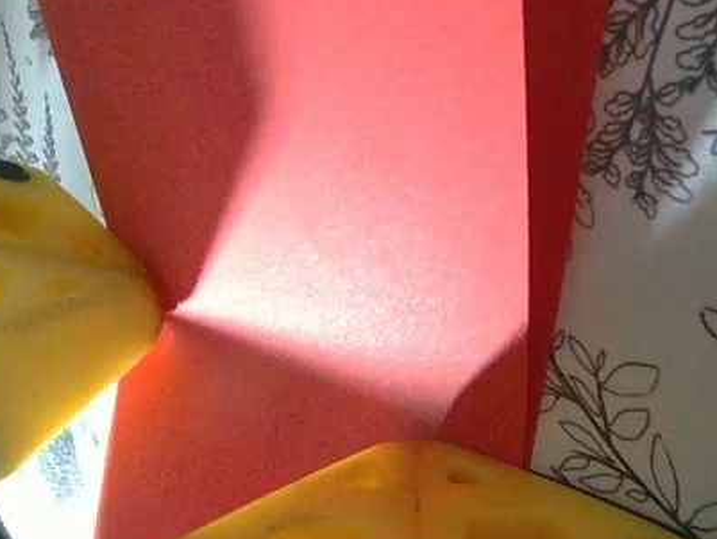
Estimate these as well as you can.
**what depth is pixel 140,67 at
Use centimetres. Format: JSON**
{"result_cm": 11.7}

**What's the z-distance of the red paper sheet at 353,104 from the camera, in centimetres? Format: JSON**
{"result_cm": 8.2}

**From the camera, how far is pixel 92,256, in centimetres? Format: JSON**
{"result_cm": 13.1}

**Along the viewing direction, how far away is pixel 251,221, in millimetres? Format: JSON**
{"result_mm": 106}

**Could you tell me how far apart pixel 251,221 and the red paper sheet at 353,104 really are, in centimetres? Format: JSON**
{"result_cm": 3.1}

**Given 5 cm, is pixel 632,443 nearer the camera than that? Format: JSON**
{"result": false}

